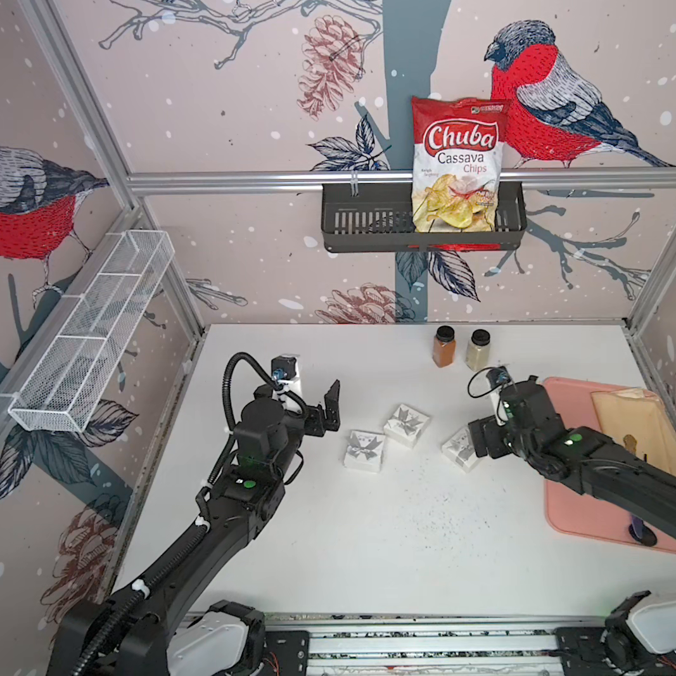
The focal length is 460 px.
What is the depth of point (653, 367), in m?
1.196
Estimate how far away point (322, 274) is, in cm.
115.6
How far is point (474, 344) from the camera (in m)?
1.072
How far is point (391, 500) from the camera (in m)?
0.919
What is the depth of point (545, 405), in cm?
65.6
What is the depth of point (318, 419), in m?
0.728
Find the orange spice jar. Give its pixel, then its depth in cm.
(443, 344), 107.8 cm
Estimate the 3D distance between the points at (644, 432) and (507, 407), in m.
0.507
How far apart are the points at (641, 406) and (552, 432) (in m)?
0.508
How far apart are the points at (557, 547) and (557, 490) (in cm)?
10.7
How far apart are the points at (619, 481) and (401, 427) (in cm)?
50.7
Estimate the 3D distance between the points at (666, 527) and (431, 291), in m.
0.810
